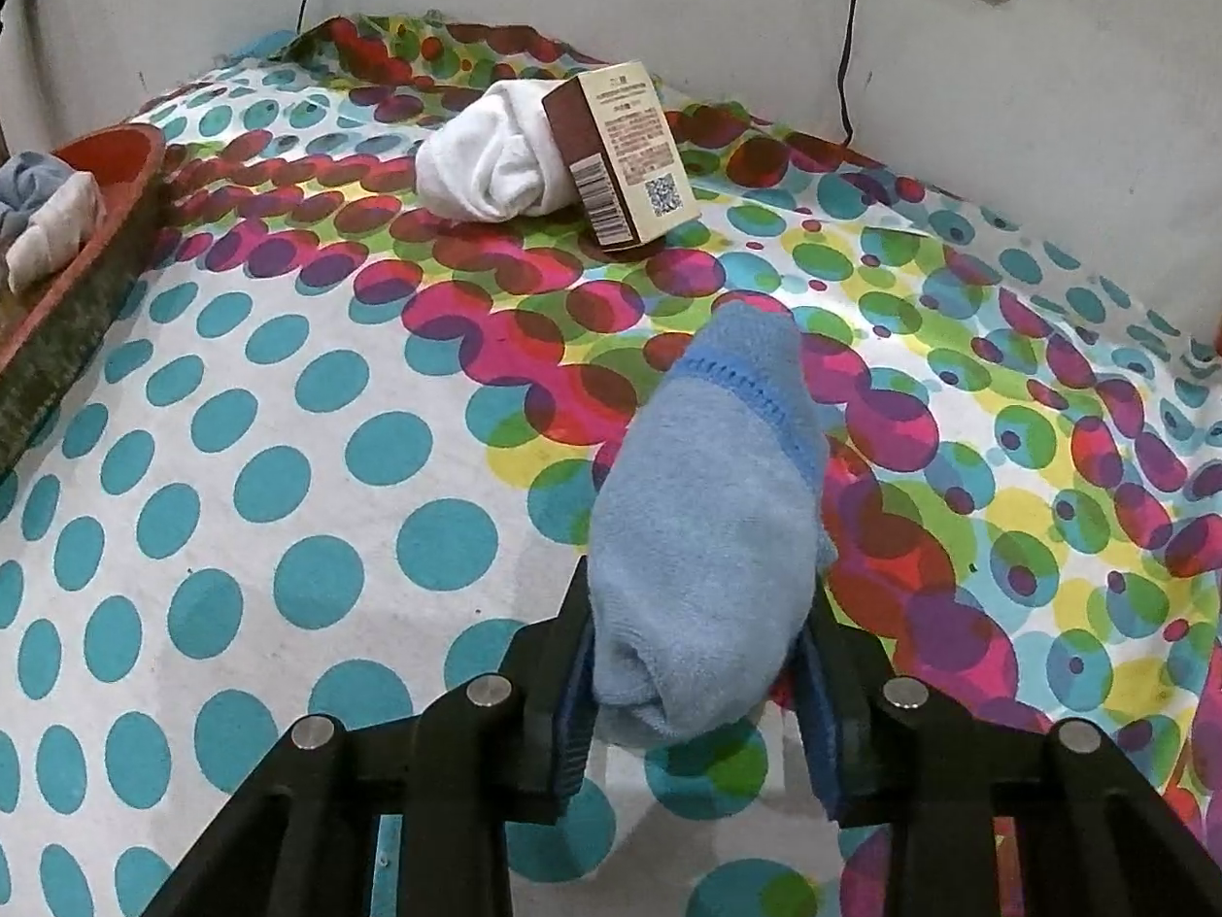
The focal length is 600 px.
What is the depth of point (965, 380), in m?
0.187
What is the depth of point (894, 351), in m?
0.192
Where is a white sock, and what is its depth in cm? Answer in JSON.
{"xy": [492, 160], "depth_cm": 18.6}
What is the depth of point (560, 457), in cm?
14.8
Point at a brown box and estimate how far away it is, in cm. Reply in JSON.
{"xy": [626, 155], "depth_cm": 17.5}
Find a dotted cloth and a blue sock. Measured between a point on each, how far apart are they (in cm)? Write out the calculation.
Dotted cloth: at (244, 505), depth: about 12.2 cm
Blue sock: at (715, 505), depth: about 8.1 cm
Difference in the image plane: about 12.1 cm
Depth difference = 12.2 - 8.1 = 4.1 cm
Straight-line distance = sqrt(difference in the image plane^2 + depth difference^2) = sqrt(12.1^2 + 4.1^2) = 12.8 cm
